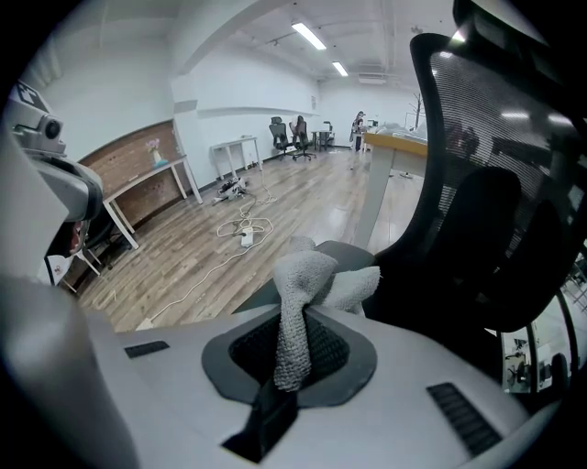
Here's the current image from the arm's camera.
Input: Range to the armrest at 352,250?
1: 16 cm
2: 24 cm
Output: 1
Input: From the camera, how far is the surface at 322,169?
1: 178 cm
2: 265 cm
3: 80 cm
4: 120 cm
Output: 2
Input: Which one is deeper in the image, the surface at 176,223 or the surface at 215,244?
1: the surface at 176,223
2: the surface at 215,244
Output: 1
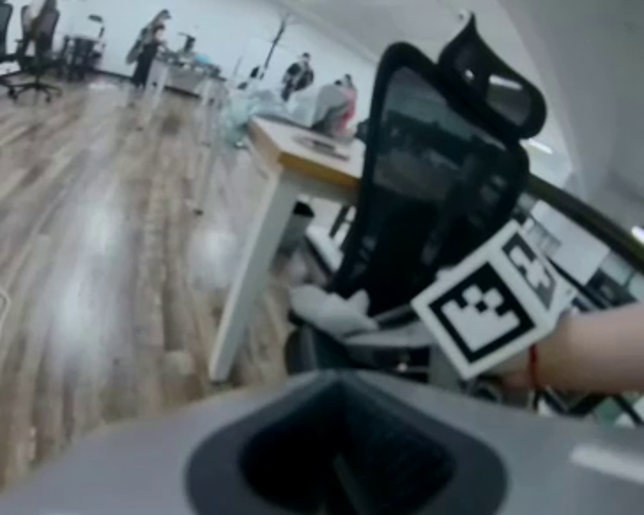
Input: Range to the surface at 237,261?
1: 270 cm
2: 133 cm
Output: 2
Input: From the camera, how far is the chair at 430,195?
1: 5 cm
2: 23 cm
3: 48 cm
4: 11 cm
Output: 3
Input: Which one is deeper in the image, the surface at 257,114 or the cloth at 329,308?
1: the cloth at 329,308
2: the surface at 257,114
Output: 2
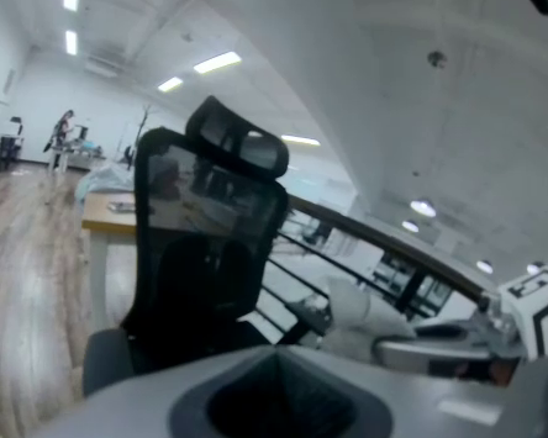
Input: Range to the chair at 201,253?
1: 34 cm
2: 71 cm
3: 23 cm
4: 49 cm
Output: 4
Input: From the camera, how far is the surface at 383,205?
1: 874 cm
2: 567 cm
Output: 2
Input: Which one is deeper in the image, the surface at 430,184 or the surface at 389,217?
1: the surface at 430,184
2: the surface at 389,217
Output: 2
